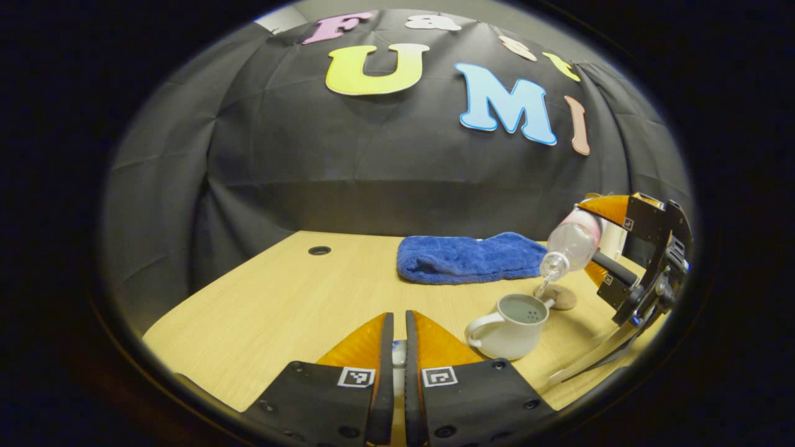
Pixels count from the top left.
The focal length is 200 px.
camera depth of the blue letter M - 454 millimetres
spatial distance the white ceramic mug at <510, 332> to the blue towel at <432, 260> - 225 millimetres
